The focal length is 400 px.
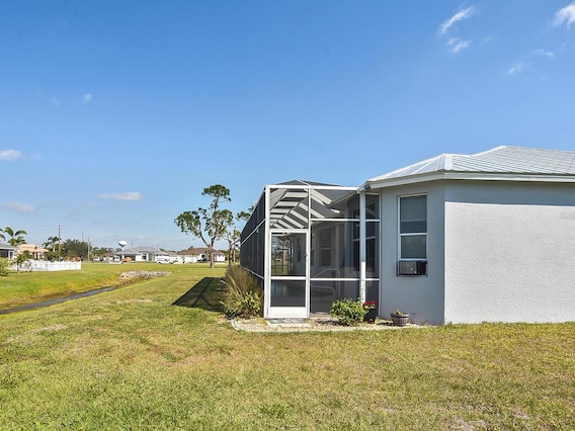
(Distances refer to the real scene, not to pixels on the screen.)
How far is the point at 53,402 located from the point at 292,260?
23.6 feet

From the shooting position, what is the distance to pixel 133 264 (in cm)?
6662

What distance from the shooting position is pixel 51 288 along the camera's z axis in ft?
81.7

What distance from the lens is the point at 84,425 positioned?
3836 mm

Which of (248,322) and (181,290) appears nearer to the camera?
(248,322)

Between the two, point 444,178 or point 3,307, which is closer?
point 444,178

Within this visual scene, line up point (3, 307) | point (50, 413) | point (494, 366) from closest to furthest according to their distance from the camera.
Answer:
point (50, 413)
point (494, 366)
point (3, 307)

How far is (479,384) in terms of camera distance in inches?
201

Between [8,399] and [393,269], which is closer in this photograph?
[8,399]

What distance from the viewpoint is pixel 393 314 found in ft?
30.1

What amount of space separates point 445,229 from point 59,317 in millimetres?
10162

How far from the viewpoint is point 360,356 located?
646 cm

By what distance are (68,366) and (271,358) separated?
302cm

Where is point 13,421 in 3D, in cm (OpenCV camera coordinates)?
(-272, 205, 394)

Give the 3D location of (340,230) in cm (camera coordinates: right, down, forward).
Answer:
(146, 40, 1109)

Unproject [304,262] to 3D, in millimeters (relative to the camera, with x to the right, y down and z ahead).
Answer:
(437, 1236, 10577)

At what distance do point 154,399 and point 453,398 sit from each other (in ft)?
11.2

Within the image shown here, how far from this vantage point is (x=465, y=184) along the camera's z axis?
9.19m

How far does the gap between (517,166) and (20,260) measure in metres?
37.0

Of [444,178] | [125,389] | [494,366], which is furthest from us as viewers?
[444,178]

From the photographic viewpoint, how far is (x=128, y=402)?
4445mm

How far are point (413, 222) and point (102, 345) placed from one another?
23.7 feet

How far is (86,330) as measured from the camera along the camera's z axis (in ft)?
28.4
